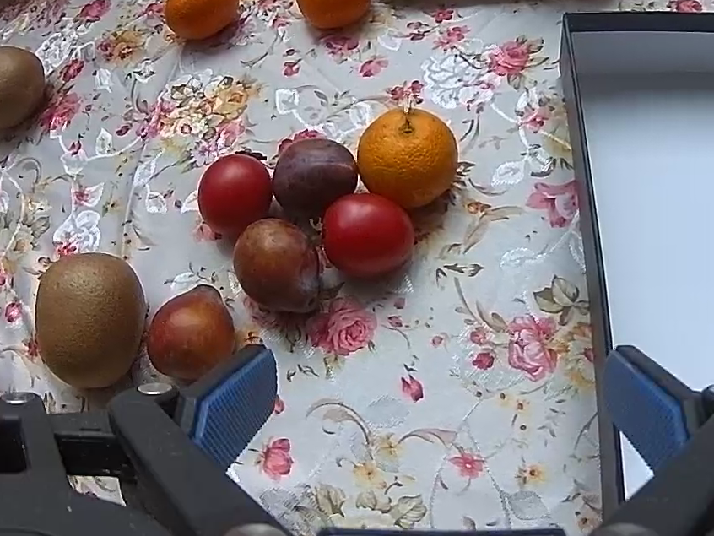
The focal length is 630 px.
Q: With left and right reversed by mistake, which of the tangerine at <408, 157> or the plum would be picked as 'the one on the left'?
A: The tangerine
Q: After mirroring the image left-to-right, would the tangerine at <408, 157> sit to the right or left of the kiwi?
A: Left
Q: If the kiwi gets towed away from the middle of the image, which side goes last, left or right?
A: Right
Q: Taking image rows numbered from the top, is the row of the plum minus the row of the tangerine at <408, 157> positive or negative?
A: Positive
